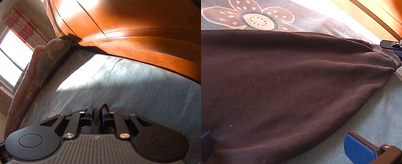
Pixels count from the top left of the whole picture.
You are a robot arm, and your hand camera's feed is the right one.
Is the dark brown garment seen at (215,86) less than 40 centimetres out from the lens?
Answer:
Yes
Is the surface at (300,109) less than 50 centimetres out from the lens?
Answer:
Yes
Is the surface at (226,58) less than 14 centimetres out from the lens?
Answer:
No
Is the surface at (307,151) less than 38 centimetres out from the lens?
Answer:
Yes
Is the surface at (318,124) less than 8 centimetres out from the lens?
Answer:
No
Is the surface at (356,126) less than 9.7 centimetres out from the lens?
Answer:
No
